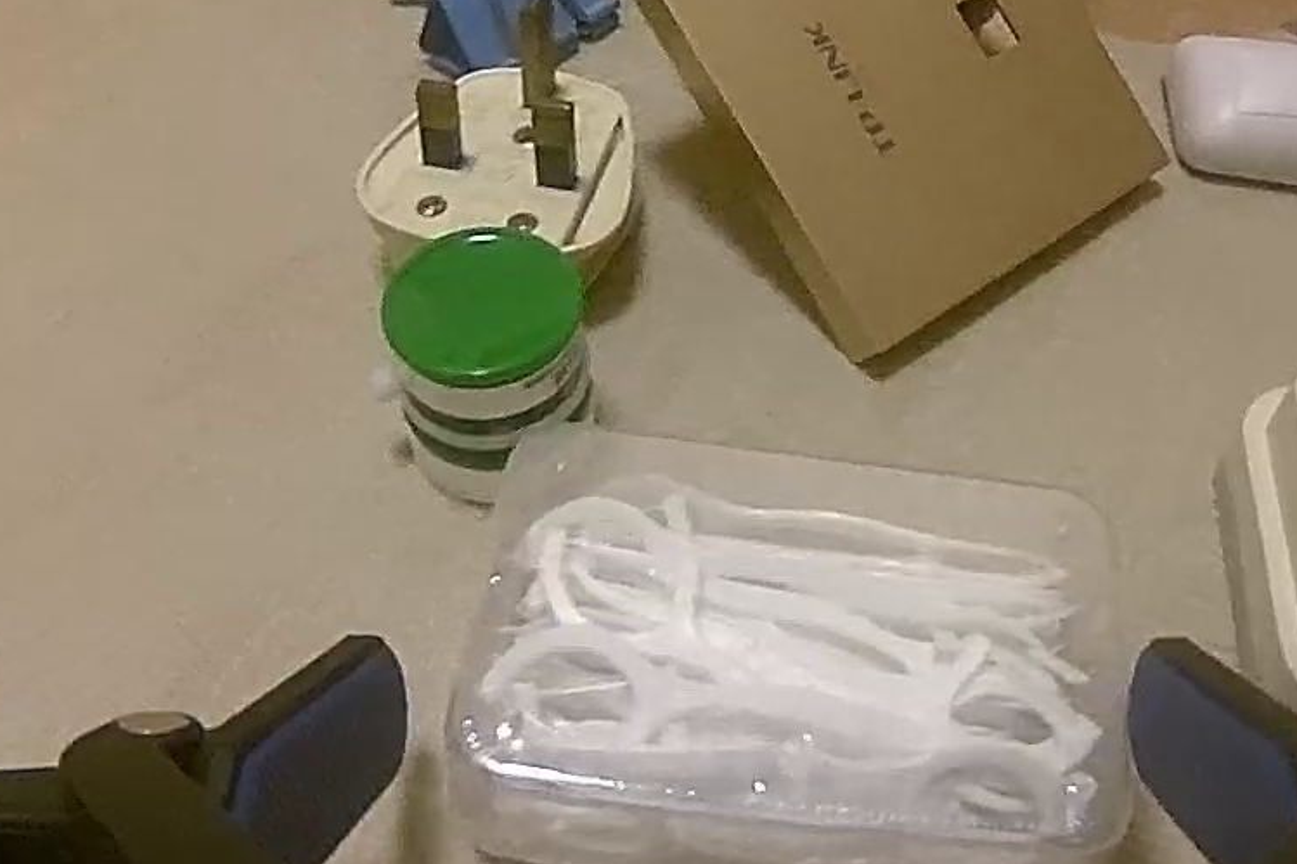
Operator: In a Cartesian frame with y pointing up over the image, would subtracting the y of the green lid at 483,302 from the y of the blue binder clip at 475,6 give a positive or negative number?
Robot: Positive
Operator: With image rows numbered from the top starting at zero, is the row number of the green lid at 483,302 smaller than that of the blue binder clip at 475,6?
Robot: No
